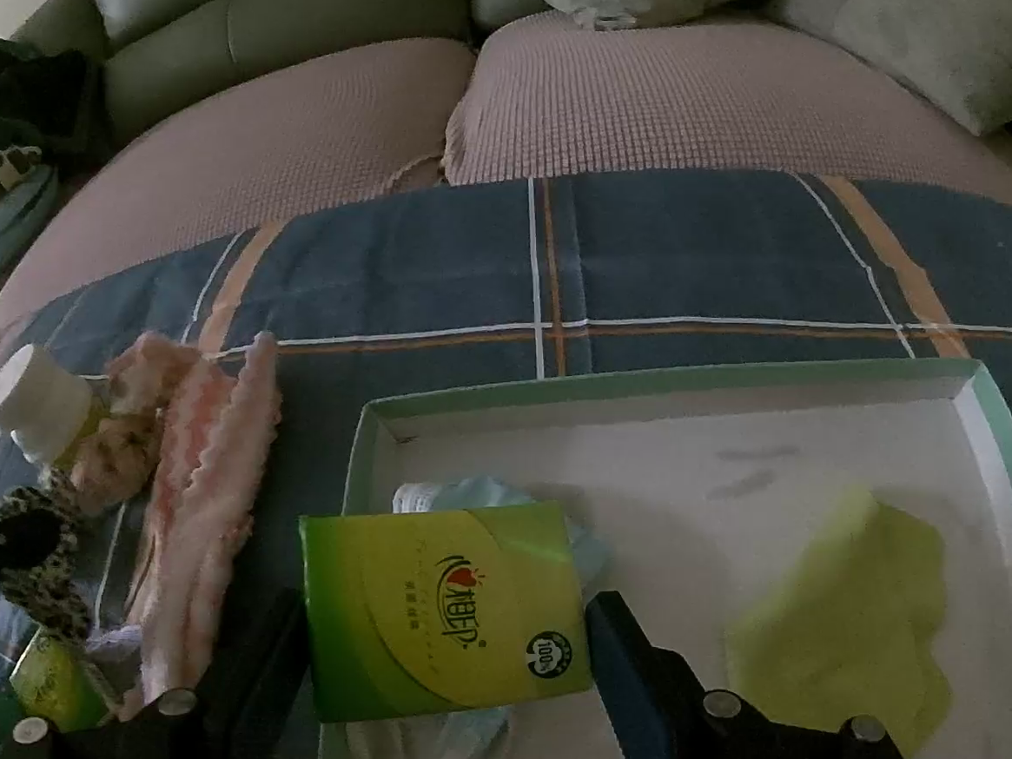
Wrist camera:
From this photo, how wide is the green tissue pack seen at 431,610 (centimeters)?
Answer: 5.8cm.
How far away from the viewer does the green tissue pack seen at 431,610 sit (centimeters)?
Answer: 10.8cm.
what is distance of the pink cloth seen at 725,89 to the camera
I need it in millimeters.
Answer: 350mm.
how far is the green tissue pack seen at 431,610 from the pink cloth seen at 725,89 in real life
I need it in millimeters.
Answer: 511mm.
